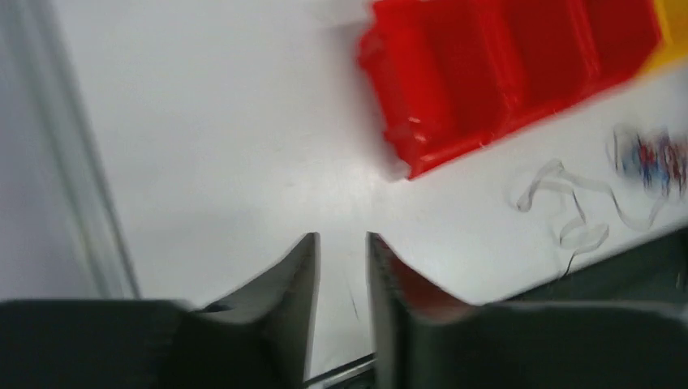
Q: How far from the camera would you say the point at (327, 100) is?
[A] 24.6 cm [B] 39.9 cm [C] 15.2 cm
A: B
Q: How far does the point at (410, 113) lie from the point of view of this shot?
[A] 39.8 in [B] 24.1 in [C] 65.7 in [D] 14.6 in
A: D
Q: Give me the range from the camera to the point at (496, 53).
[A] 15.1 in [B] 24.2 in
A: A
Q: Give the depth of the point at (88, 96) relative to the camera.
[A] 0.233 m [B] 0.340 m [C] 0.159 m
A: B
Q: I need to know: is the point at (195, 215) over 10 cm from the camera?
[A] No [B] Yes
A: B
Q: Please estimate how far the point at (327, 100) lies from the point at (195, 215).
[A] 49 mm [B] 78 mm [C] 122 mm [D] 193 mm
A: D
